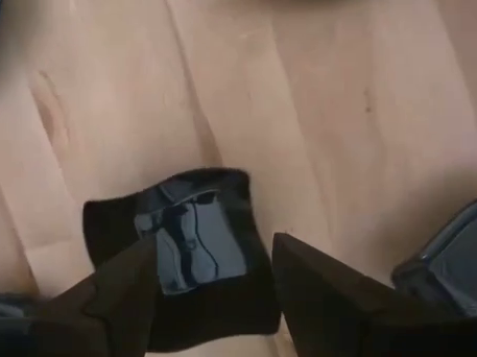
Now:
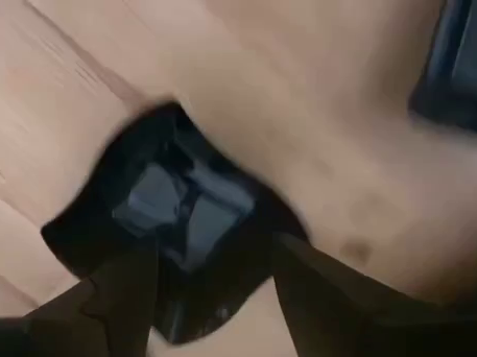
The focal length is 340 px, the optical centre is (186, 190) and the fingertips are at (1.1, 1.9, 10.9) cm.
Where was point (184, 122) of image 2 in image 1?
[241, 190]
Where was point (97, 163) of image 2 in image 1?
[157, 182]
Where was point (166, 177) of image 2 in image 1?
[193, 217]
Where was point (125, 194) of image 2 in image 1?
[153, 209]
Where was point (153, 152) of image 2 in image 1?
[199, 195]
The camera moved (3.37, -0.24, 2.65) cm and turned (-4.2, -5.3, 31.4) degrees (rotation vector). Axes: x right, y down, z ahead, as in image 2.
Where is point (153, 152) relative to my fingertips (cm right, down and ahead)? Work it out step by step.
In image 1: (199, 195)
Lens distortion: small
Without the rotation = (199, 195) rotated by (4.2, 5.3, -31.4) degrees = (223, 155)
Parallax in x = 223 - 153 = 70 px
Pixels from centre = 223 - 186 = 37 px
Depth = (focal length × move right - pixels from centre × move ahead) / parallax = (340 × 3.37 - 37 × 2.65) / 70 = (1145.8 - 98.05) / 70 = 1047.75 / 70 = 15.0 cm
Right of the camera = (x - centre x) × depth / focal length = (153 - 186) × 15.0 / 340 = -1.5 cm
Down from the camera = (y - centre y) × depth / focal length = (152 - 190) × 15.0 / 340 = -1.7 cm
Offset = (right, down, depth) - fingertips = (-1.5, -1.7, 15.0) - (1.1, 1.9, 10.9) = (-2.6, -3.6, 4.1) cm
Between the fingers? no
